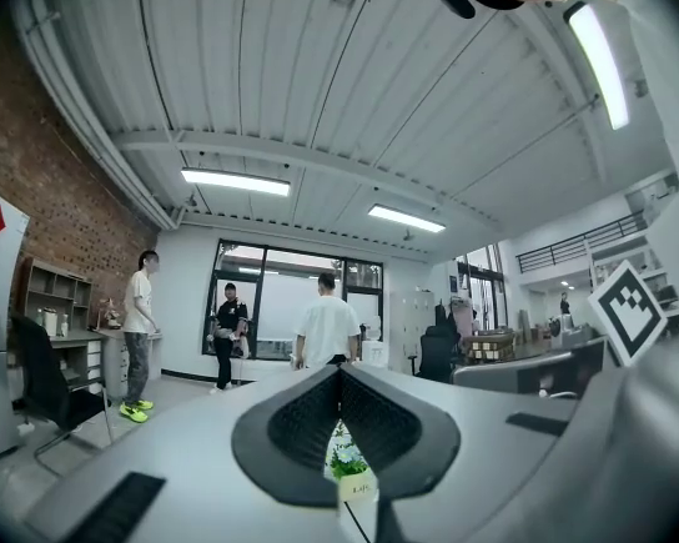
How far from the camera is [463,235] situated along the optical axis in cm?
348.9

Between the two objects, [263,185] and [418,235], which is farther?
[418,235]

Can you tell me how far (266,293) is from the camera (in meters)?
3.453

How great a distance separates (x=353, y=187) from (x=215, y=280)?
2.929 meters

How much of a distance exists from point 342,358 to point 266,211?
8.526 feet

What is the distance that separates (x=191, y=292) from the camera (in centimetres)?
284.3

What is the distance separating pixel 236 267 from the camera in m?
3.353

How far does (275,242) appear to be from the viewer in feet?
12.029

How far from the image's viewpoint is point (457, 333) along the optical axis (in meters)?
3.938

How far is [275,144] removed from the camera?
1.639 meters

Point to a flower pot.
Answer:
(353, 471)

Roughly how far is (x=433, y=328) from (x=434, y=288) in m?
2.146

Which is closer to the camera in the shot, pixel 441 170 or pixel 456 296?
pixel 441 170

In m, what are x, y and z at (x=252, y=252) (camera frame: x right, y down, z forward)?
(-1.713, -0.370, 3.510)

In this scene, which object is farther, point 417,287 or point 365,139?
point 417,287

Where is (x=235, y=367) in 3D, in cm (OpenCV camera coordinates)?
(-179.8, 167.8, 281.2)

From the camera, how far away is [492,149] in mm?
1481

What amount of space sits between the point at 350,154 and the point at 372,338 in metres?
2.941
